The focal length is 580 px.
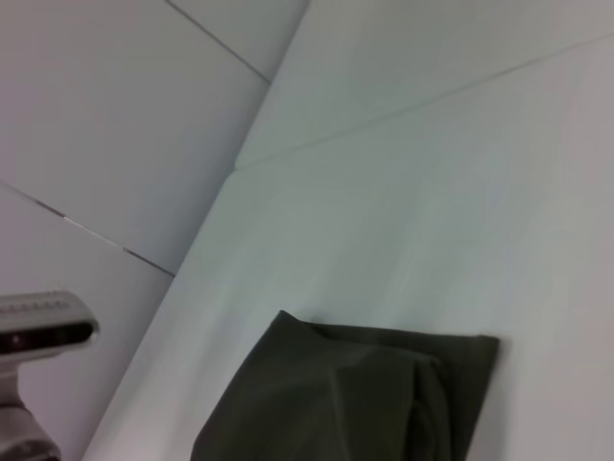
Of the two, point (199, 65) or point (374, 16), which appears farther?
point (199, 65)

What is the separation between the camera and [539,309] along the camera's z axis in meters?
0.373

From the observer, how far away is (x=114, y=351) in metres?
0.964

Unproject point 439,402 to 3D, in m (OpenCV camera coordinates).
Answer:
(0.077, 0.103, 0.356)

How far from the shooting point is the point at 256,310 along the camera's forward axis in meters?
0.674

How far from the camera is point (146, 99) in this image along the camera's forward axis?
1003 millimetres

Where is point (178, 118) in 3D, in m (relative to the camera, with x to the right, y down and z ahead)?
(-0.237, -0.203, 1.035)

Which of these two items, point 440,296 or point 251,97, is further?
point 251,97

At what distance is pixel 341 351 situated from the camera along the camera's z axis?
18.15 inches

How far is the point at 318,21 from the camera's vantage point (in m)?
1.065

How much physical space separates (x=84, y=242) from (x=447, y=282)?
69.1 cm

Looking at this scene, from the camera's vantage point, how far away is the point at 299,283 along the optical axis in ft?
2.063

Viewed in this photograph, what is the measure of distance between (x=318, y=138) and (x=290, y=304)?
0.273 meters

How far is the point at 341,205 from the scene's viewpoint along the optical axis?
0.649 metres

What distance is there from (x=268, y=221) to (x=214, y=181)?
0.323 meters

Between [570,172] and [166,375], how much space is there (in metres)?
0.576

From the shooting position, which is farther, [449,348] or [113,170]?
[113,170]

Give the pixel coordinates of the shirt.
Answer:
(355,404)
